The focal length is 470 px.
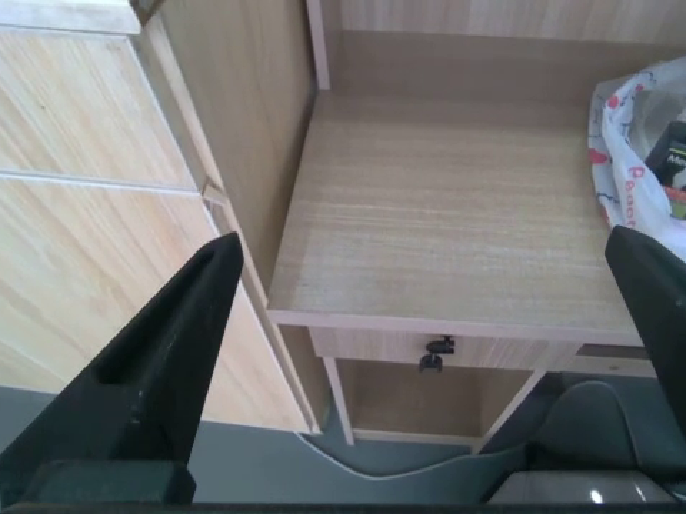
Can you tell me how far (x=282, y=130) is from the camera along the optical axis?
536mm

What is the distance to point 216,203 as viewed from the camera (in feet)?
1.349

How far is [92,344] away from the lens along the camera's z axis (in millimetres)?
734

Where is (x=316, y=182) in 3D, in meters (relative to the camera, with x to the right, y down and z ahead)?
(-0.028, -0.084, 0.539)

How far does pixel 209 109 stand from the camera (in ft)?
1.183

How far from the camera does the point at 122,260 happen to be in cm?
49.7

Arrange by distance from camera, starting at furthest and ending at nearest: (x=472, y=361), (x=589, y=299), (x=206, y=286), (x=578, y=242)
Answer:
(x=472, y=361), (x=578, y=242), (x=589, y=299), (x=206, y=286)

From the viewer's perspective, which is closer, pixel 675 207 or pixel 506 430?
pixel 675 207

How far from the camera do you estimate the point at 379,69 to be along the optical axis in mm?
655

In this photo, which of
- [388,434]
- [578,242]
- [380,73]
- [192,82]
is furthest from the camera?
[388,434]

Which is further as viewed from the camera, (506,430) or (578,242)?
(506,430)

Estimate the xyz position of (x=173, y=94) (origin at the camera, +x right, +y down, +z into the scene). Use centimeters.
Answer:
(-11.2, -10.8, 32.6)

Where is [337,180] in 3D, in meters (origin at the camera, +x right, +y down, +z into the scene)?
(-0.004, -0.086, 0.539)

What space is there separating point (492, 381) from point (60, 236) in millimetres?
709

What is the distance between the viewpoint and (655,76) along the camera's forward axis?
1.724 ft

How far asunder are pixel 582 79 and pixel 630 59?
9.6cm

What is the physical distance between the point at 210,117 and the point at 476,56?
0.457 meters

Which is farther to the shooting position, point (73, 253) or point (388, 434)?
point (388, 434)

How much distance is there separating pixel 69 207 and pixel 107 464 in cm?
42.5

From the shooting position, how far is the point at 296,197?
527 millimetres

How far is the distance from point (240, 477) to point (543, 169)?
89.2cm

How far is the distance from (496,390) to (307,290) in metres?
0.504

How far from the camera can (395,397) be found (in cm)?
99.6
